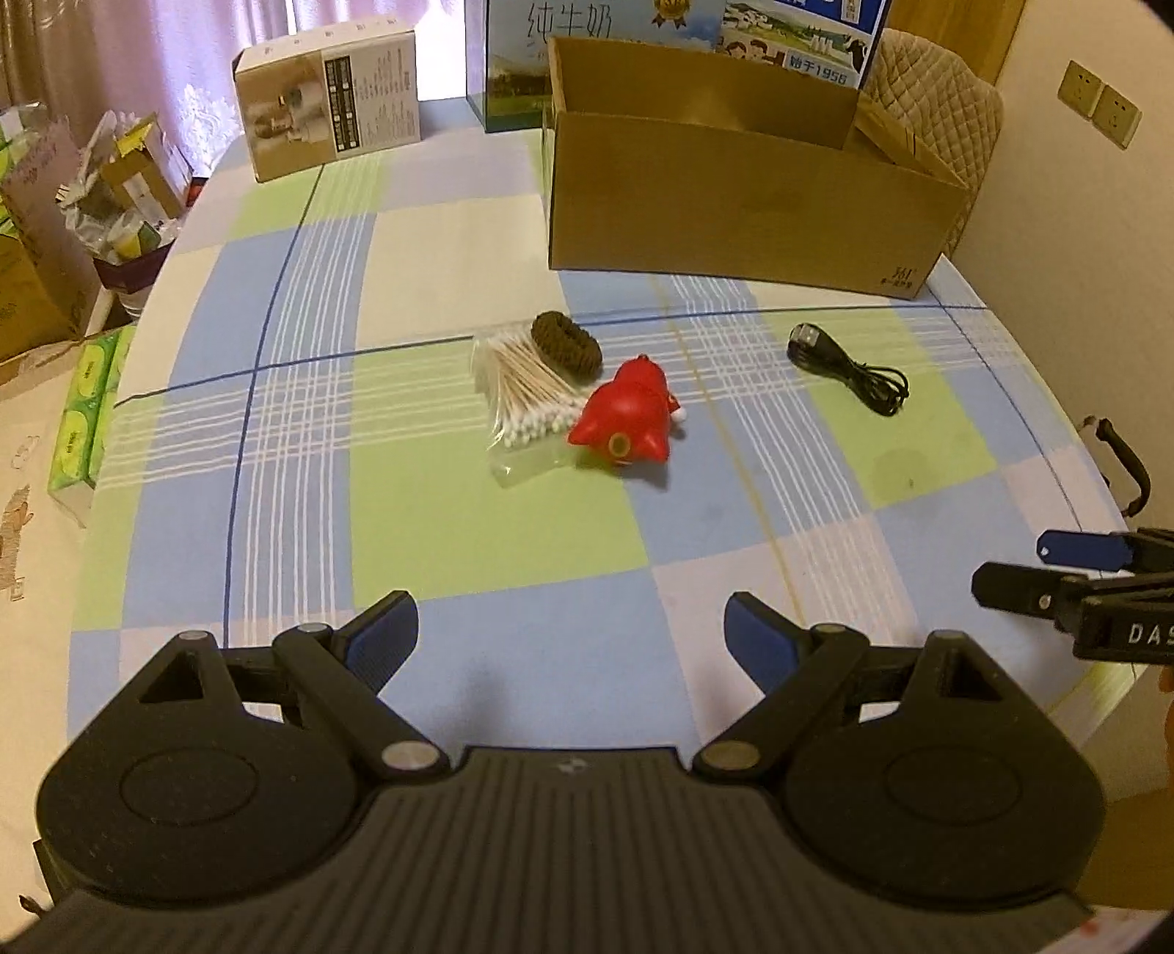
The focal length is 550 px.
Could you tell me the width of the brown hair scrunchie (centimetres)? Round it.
5
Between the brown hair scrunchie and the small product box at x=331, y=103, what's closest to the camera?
brown hair scrunchie
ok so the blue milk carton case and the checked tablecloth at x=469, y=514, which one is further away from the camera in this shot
blue milk carton case
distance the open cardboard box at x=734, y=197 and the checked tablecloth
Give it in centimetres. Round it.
27
